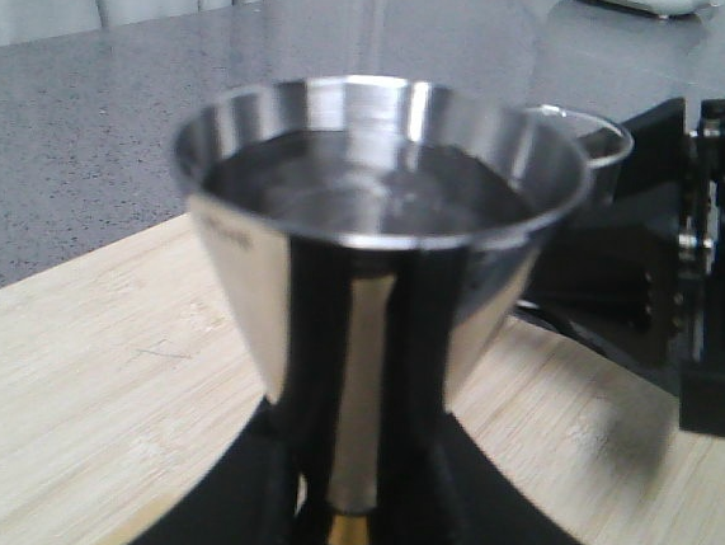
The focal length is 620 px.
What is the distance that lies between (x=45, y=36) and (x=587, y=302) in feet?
1.725

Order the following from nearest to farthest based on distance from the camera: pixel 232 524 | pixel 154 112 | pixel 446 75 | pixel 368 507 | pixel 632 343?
pixel 232 524 < pixel 368 507 < pixel 632 343 < pixel 154 112 < pixel 446 75

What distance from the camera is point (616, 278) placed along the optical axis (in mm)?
198

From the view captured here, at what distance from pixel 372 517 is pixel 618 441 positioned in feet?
0.540

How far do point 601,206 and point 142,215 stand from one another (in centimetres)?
23.8

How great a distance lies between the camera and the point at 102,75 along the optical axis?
1.582ft

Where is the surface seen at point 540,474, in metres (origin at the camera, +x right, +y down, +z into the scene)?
(0.058, 0.065, 0.209)

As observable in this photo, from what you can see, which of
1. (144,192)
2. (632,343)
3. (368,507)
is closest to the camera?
(368,507)

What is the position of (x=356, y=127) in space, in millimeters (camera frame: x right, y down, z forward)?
(-1, -23, 99)

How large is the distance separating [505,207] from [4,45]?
55.8cm

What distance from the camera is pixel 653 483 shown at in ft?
0.691

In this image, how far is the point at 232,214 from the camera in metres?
0.060

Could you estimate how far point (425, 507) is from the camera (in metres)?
0.074

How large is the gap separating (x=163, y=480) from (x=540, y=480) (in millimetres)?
118

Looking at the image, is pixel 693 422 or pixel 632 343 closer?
pixel 693 422

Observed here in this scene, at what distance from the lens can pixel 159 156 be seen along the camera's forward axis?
1.276 feet

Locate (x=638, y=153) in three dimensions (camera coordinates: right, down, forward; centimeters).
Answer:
(9.7, -4.2, 22.3)

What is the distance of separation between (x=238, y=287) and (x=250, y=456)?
0.075 ft

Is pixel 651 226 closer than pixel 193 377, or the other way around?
pixel 651 226

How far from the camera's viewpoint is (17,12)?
51.1 centimetres

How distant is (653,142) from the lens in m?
0.220

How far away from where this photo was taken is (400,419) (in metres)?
0.076

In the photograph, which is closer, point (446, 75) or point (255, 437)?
point (255, 437)
